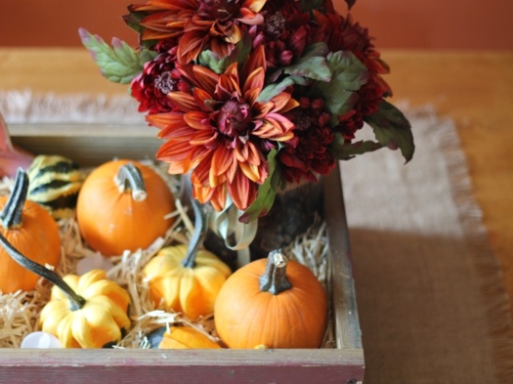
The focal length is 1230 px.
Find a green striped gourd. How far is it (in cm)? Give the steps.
Pixel: (55, 184)
Opposite edges: (44, 154), (65, 217)
Size in the image = √((65 - 44)² + (217 - 154)²) = 66 px
Physical size ≈ 5.9 cm
Depth = focal length · physical size / size in the image = 1230 · 5.9 / 66 = 110.0 cm
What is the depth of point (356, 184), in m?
1.303
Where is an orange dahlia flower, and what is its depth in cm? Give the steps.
Pixel: (225, 130)
Opposite edges: (199, 200), (258, 48)
Size in the image = √((258 - 199)² + (200 - 48)²) = 163 px
Physical size ≈ 12.4 cm
Depth = focal length · physical size / size in the image = 1230 · 12.4 / 163 = 93.6 cm
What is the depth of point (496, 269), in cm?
117.6
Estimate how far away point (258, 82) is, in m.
0.918
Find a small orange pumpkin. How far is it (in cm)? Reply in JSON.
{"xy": [17, 233], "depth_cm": 100.6}
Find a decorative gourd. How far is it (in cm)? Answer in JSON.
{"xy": [74, 301], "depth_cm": 97.3}
